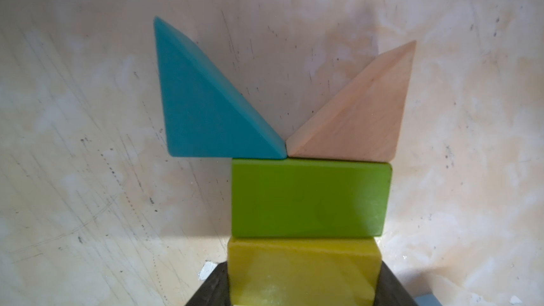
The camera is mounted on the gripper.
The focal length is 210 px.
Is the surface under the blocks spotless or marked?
It is marked, with scratches and dark specks across it.
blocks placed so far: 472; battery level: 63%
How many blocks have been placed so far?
So far, 472 blocks have been placed.
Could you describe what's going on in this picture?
Several coloured blocks are laid out together on a pale, scratched and speckled surface. Two triangular pieces sit next to a pair of rectangular ones, forming a shape a bit like a head with two pointed ears. Dark gripper fingers reach in at the bottom edge, around the yellow block.
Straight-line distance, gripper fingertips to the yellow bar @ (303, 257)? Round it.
2cm
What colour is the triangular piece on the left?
It is teal blue.
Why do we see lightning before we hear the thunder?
Light travels much faster than sound, so the flash reaches us first.
